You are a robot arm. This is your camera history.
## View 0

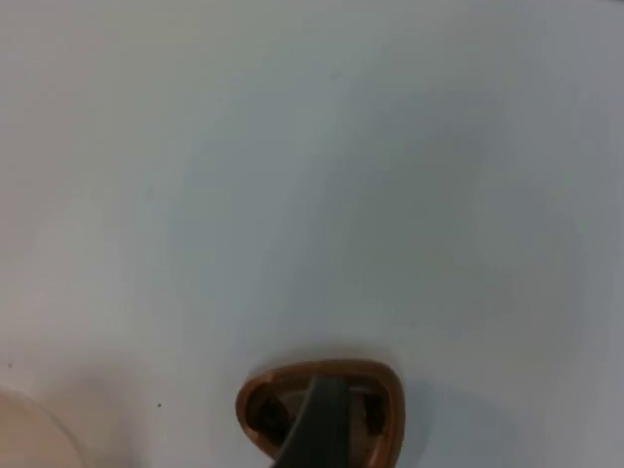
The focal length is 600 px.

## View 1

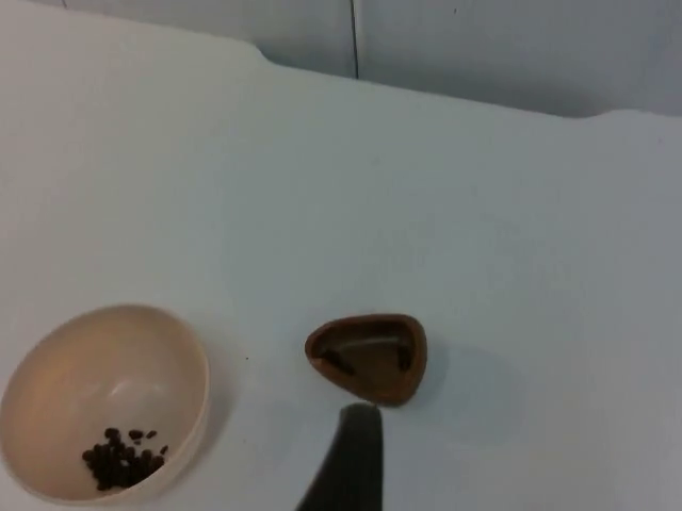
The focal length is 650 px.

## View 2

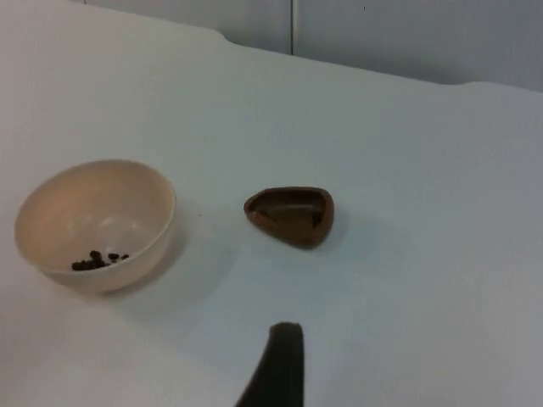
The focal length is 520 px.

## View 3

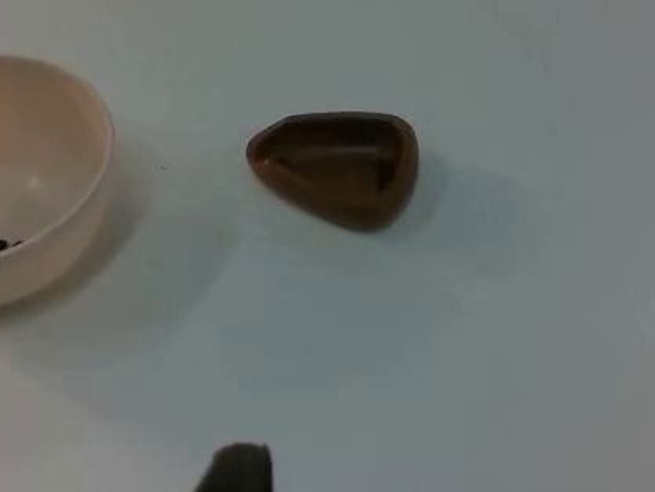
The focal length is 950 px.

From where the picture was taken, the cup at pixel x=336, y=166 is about 53cm away.
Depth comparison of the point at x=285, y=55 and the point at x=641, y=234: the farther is the point at x=285, y=55.
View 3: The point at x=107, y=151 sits 45cm from the camera.
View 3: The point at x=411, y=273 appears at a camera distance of 49cm.
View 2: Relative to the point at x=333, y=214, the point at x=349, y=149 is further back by 10cm.
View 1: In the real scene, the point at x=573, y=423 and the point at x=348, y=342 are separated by 17cm, point to point.
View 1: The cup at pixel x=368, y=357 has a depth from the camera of 50cm.
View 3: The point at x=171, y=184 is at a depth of 53cm.
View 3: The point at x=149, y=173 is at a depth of 54cm.
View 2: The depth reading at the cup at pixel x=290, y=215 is 54cm.
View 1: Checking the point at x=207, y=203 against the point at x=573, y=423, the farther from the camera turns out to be the point at x=207, y=203.
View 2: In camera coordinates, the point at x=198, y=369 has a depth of 44cm.
